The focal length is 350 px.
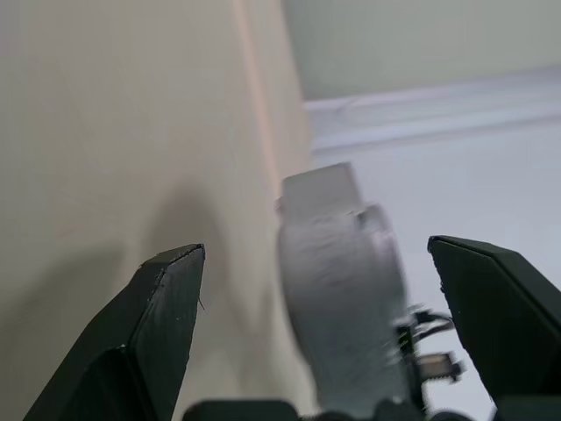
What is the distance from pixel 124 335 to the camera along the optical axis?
0.203 feet

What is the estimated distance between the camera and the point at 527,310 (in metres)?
0.07

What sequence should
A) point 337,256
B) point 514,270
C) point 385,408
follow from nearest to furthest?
point 385,408 → point 514,270 → point 337,256

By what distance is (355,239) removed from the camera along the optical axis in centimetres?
11.7

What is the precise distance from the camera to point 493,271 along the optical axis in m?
0.08

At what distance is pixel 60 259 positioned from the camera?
3.73 inches

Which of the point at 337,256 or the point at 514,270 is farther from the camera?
the point at 337,256

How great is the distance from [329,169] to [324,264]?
3.6 centimetres

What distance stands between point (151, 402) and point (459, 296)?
7.8 centimetres

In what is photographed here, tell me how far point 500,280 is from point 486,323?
12 mm

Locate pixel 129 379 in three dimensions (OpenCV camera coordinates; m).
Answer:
(-0.027, 0.030, 0.061)

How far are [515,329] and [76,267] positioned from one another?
0.11 metres

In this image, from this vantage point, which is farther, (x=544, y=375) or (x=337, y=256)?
(x=337, y=256)

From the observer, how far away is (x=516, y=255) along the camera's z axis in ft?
0.26

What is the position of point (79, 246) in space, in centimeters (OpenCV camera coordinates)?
(-5.9, 1.0, 10.1)

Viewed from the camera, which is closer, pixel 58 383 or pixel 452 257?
pixel 58 383

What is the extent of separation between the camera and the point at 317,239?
0.12 metres

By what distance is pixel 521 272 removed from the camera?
0.240 feet

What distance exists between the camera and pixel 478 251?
0.09m

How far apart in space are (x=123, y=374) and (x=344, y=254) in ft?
0.25

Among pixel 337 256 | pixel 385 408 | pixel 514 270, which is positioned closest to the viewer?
pixel 385 408

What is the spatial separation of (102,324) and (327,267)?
0.230 ft

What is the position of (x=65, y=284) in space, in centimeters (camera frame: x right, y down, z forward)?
(-6.0, 2.0, 9.6)
